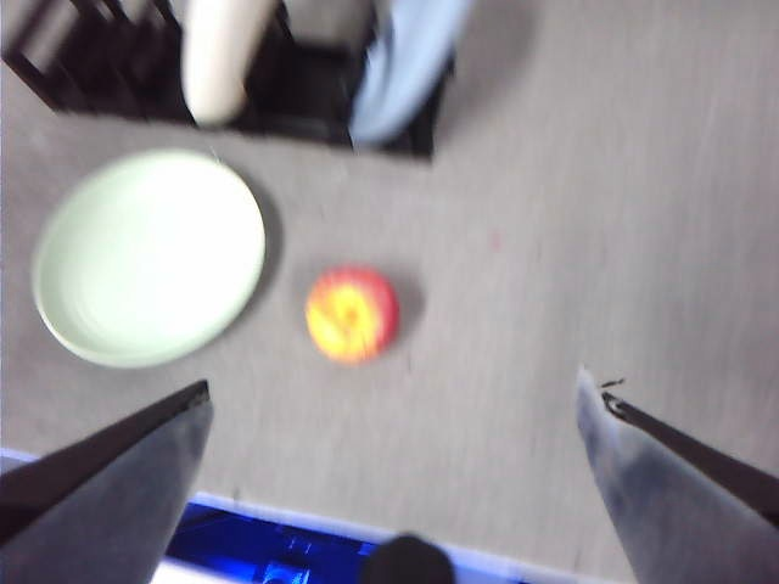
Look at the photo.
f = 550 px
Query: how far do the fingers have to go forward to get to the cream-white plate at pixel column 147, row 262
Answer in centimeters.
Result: 35.0 centimeters in the pointing direction.
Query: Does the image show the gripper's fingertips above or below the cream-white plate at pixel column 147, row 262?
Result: The gripper's fingertips appear below the cream-white plate at pixel column 147, row 262 in the image.
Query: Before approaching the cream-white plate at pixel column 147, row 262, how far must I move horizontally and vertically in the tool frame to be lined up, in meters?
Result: It's 0.222 meters left and 0.081 meters down in the gripper's frame.
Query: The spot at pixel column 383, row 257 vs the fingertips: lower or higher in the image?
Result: The spot at pixel column 383, row 257 is higher in the image.
